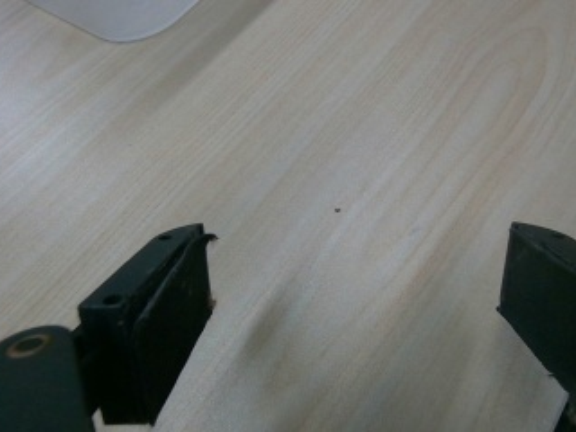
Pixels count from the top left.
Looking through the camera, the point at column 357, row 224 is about 13.4 centimetres away.
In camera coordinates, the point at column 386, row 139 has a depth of 14.6 centimetres.
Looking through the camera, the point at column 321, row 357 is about 11.7 centimetres away.
